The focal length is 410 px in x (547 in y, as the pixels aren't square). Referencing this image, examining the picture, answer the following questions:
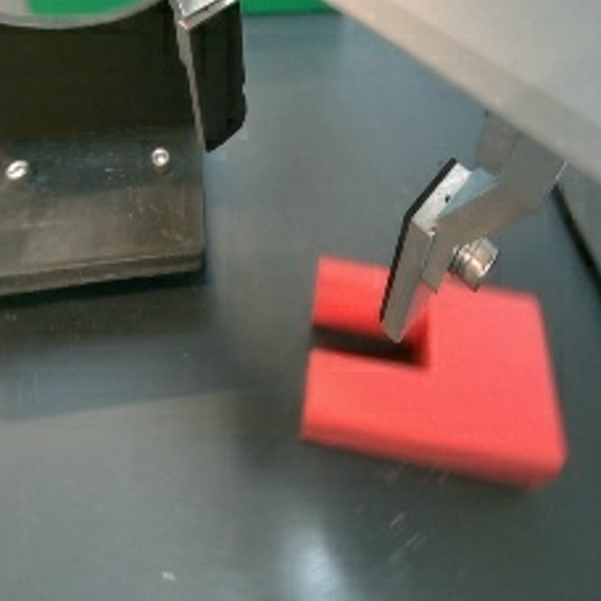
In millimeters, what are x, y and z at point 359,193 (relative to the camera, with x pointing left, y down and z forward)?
(-34, -47, 239)

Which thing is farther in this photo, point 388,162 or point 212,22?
point 388,162

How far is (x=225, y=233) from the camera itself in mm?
220

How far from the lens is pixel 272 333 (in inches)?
7.82

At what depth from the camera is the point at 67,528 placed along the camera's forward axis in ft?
0.515

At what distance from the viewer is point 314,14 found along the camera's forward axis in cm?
31.0

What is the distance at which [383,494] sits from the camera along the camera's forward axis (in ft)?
0.569

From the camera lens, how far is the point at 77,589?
14.9 cm

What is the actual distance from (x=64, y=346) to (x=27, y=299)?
1.18 inches

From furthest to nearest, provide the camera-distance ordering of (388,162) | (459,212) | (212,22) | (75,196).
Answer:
1. (388,162)
2. (75,196)
3. (212,22)
4. (459,212)

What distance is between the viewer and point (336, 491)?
6.77 inches

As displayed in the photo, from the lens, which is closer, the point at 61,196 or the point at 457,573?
the point at 457,573

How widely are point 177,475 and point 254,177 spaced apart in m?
0.130

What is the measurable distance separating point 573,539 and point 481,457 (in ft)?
0.164

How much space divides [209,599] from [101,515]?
5.0cm

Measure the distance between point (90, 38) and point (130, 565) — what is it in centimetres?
18.3

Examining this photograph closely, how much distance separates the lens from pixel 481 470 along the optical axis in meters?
0.173

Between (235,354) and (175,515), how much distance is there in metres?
0.058

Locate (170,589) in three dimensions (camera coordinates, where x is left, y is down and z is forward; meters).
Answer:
(0.049, 0.081, 0.152)

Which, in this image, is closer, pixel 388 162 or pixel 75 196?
pixel 75 196

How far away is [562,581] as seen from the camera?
16.6cm

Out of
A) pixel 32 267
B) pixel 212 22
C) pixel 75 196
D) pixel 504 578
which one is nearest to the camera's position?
pixel 212 22

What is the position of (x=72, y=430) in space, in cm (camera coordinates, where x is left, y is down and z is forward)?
(9.7, 4.2, 17.2)
